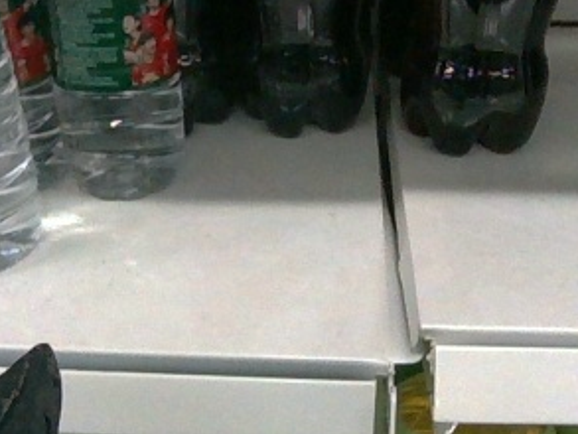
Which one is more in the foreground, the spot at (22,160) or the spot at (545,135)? The spot at (22,160)
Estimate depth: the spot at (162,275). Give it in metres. 0.360 m
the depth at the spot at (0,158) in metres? 0.336 m
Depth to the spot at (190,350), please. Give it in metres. 0.319 m
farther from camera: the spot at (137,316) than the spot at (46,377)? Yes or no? Yes
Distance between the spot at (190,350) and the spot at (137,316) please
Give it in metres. 0.032 m
